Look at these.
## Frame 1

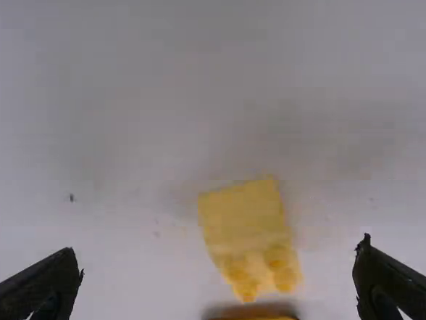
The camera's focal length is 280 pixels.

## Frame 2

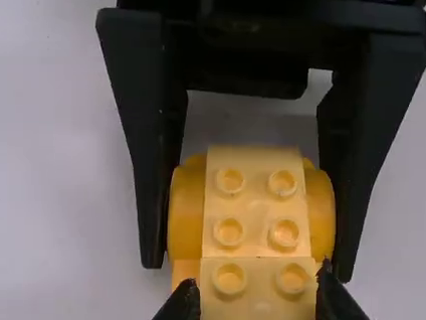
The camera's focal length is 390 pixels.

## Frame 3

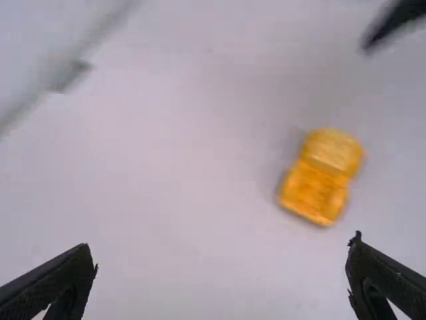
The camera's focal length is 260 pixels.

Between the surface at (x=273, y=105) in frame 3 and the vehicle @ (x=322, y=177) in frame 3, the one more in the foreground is the vehicle @ (x=322, y=177) in frame 3.
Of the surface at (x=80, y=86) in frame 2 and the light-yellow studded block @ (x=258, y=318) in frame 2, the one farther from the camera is the surface at (x=80, y=86) in frame 2.
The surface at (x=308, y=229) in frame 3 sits 254 mm from the camera.
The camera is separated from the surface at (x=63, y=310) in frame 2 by 142 mm.
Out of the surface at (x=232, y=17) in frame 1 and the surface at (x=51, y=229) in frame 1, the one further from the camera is the surface at (x=51, y=229) in frame 1.
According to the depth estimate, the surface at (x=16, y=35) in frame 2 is 211 mm from the camera.
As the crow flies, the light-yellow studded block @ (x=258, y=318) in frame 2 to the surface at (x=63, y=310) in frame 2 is 80 mm.
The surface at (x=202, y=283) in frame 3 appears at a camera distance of 244 mm.
